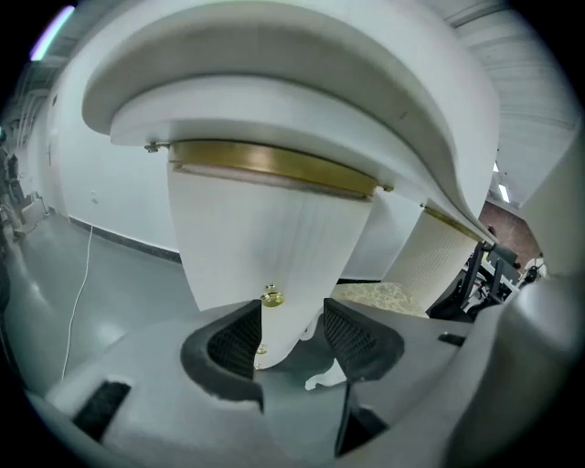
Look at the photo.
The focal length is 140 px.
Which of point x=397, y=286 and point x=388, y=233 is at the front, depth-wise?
Point x=397, y=286

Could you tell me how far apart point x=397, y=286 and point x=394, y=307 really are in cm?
12.8 cm

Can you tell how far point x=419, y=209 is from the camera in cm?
50.2 cm

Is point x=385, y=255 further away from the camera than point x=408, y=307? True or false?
True

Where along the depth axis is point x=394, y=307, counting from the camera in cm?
34.7 cm

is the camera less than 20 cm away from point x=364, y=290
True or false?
False

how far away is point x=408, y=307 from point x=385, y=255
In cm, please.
33.2 cm

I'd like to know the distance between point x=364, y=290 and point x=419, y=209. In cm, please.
46.8 cm

